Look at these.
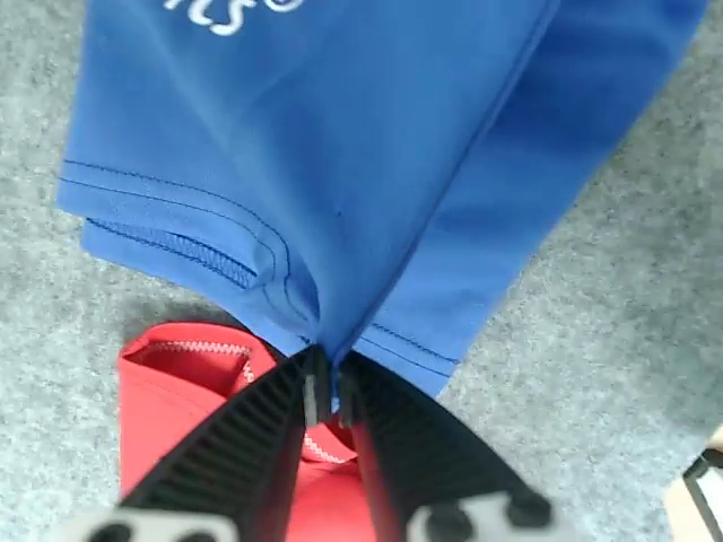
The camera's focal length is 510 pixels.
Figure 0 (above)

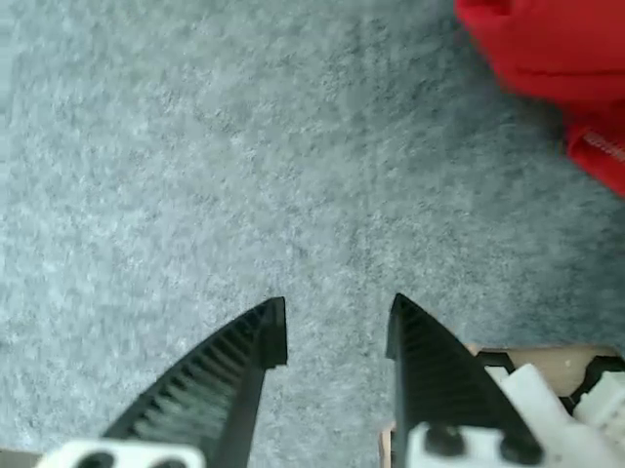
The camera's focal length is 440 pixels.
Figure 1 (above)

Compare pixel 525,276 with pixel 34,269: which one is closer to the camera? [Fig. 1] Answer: It looks like pixel 525,276 is nearer.
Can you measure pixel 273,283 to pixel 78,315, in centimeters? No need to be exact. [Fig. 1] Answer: About 12 centimetres apart.
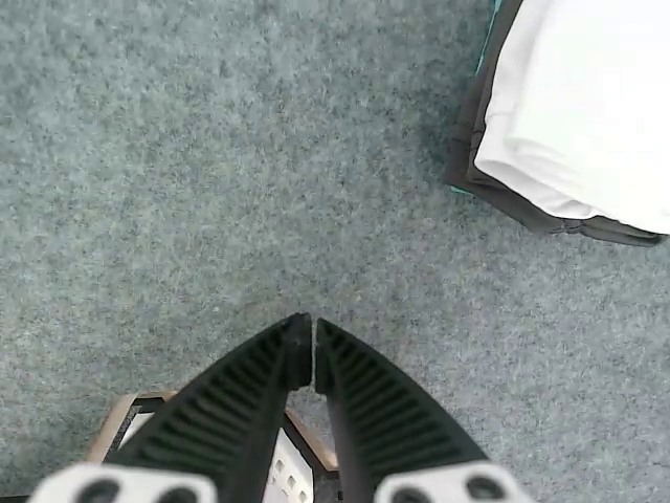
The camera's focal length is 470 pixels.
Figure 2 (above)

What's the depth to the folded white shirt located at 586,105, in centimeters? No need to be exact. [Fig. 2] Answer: 17 centimetres or so.
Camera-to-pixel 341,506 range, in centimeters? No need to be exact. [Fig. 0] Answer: I'd estimate 20 centimetres.
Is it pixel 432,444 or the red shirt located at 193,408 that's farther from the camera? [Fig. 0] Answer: The red shirt located at 193,408 is further.
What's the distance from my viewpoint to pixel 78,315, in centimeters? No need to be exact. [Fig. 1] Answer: Pixel 78,315 sits about 25 centimetres away.
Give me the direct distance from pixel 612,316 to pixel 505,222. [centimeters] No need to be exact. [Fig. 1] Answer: ~7 centimetres
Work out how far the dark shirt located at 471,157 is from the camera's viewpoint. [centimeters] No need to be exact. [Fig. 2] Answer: About 19 centimetres.
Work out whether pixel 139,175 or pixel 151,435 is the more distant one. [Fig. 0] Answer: The farther one is pixel 151,435.
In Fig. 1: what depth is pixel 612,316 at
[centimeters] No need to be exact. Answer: Looks like 21 centimetres.
